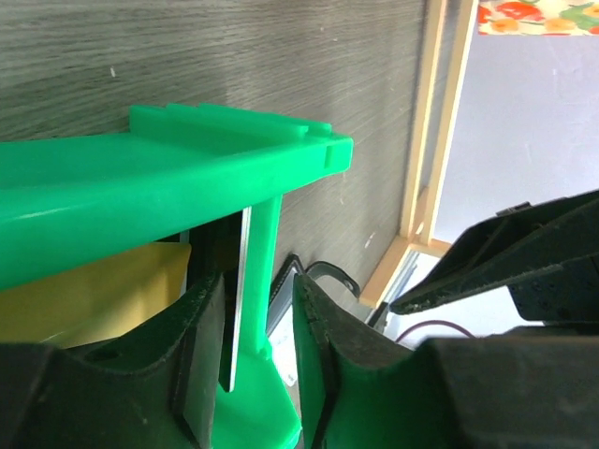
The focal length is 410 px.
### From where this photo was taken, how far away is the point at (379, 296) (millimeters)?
503 mm

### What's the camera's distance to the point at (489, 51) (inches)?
24.1 in

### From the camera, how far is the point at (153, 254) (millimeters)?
147 mm

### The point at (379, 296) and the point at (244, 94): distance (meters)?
0.363 m

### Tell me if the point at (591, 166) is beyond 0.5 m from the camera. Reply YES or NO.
YES

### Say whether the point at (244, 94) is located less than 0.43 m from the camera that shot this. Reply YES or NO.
YES

